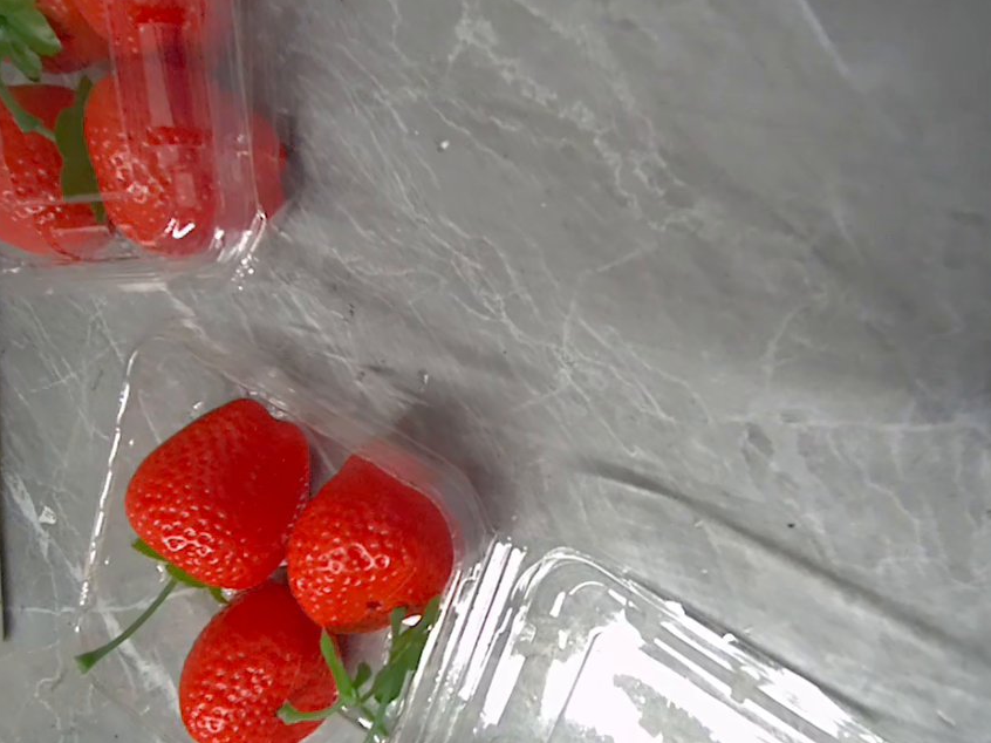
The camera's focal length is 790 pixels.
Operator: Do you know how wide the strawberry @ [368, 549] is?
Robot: approximately 0.034 m
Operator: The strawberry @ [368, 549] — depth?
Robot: approximately 0.173 m
